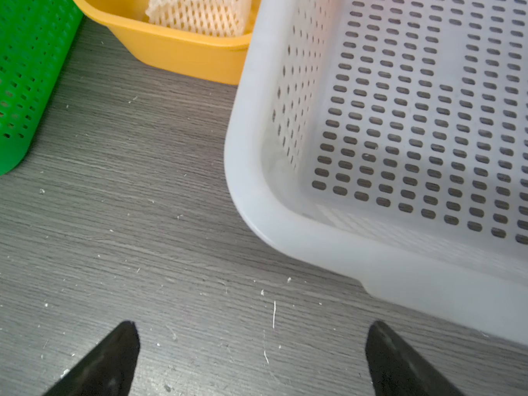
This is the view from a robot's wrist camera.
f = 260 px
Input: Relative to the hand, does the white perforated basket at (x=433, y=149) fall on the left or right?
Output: Right.
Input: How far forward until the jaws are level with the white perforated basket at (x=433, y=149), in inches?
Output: 5.2 inches.
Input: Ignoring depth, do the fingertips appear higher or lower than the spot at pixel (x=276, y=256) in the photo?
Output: Lower.
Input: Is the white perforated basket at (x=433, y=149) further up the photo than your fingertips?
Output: Yes.
